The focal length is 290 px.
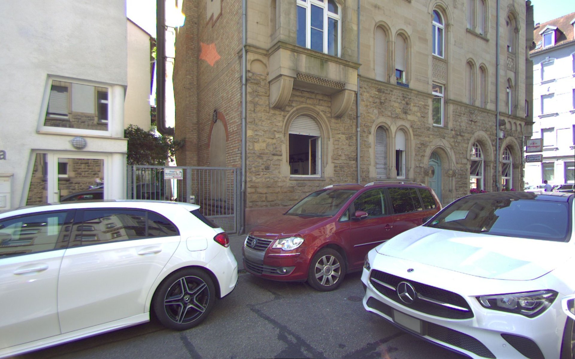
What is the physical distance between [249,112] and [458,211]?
612 cm

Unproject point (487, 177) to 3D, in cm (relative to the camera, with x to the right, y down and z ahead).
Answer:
(1097, -21, 1639)

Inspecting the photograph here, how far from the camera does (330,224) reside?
452 centimetres

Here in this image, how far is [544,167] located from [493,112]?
23.6 m

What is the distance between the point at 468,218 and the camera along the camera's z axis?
4.47m

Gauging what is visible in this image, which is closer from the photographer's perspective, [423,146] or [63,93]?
[63,93]

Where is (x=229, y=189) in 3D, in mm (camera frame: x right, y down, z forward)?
(-1993, 245, 9738)

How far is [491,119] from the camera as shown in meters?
16.5

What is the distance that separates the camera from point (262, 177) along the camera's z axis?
29.3ft

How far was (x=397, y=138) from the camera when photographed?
12627 mm

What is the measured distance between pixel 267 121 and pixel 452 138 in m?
10.2

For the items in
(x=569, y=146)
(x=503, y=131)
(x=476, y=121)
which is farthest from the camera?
(x=569, y=146)

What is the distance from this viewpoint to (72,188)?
30.8 ft

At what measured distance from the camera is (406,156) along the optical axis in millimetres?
12726

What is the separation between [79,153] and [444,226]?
7377 millimetres

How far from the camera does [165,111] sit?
17091 millimetres

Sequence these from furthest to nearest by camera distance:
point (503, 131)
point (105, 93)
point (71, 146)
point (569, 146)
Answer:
point (569, 146), point (503, 131), point (105, 93), point (71, 146)

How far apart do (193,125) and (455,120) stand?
41.3 ft

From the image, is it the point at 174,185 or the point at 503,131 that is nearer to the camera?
the point at 174,185

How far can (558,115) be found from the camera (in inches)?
1236

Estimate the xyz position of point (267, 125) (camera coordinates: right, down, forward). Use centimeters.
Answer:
(-68, -165, 906)

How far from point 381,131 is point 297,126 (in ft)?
13.6
